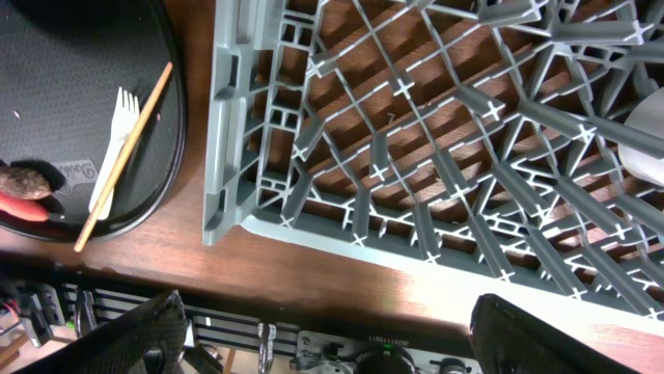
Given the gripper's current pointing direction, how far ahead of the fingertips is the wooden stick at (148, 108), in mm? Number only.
238
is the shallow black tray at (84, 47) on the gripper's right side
no
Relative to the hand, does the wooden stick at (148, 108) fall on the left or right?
left
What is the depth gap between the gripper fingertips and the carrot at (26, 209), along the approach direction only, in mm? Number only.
247
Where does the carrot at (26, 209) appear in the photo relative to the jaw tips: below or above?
above
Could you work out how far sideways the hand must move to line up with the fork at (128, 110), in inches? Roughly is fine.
left: 8
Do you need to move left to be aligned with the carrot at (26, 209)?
yes
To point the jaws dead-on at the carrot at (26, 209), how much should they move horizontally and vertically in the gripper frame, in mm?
left: 333, down: 103
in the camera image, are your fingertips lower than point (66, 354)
no
